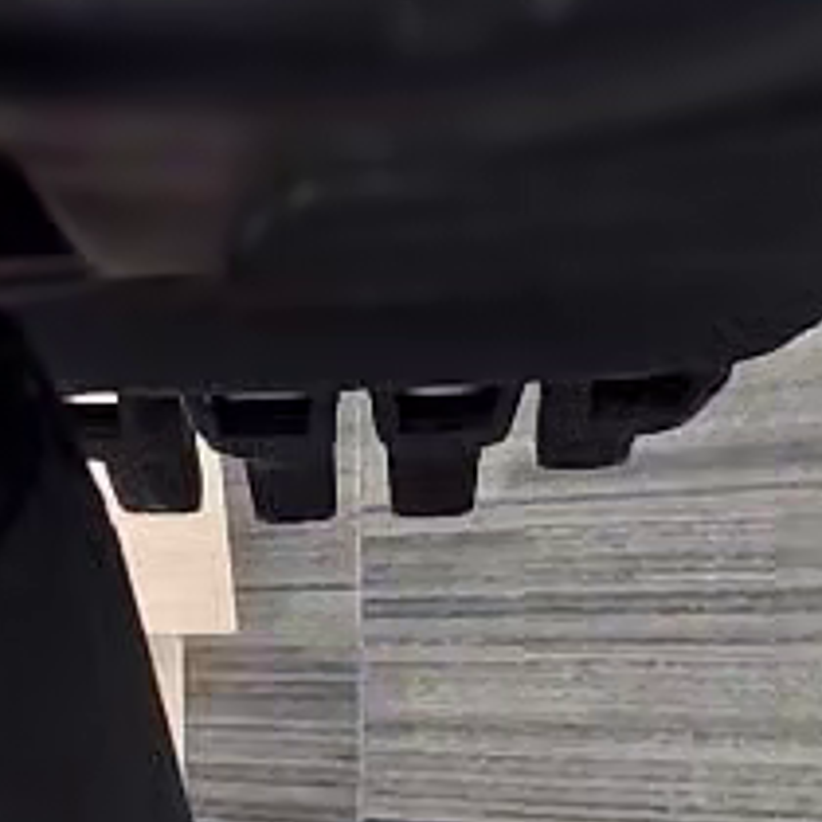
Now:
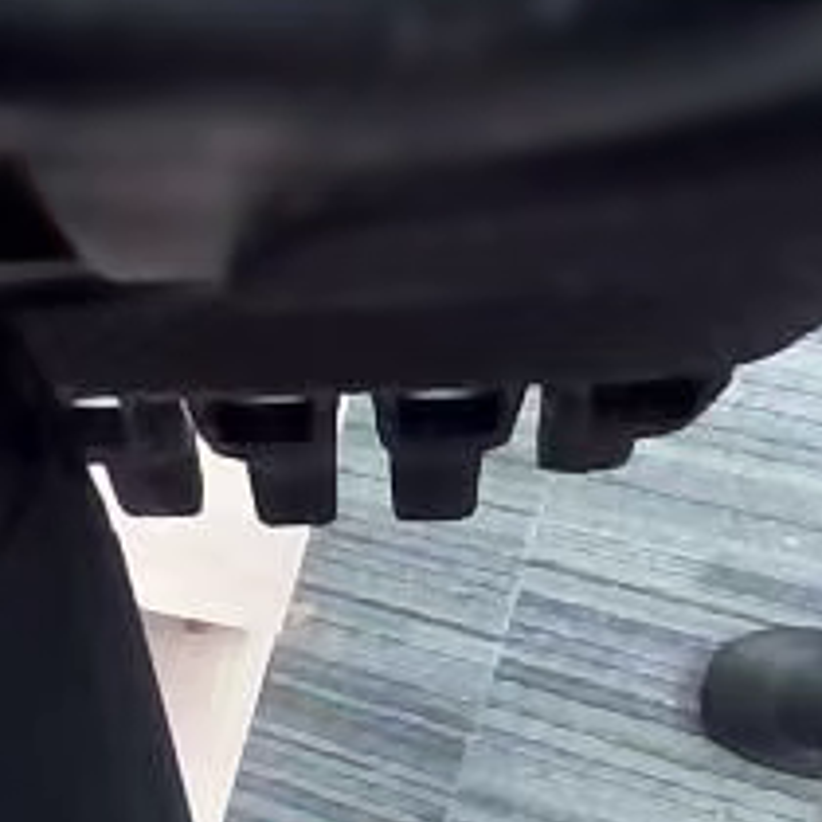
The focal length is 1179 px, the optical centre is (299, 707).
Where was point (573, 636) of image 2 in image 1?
[417, 561]
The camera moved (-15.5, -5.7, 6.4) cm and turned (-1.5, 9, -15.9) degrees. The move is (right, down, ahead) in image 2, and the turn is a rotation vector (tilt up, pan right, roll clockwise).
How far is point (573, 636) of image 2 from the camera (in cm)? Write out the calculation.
Same point in image 1: (417, 561)
Lens distortion: small
Corrected for the turn = (417, 561) rotated by (1.5, -9, 15.9) degrees = (273, 543)
Disparity in x = 273 − 573 = -300 px
Pixels from centre = 273 − 299 = -26 px
Depth = (focal length × move right − pixels from centre × move ahead) / disparity = (1179 × (-15.5) − (-26) × 6.4) / (-300) = (-18274.5 − (-166.4)) / (-300) = -18108.1 / (-300) = 60.4 cm
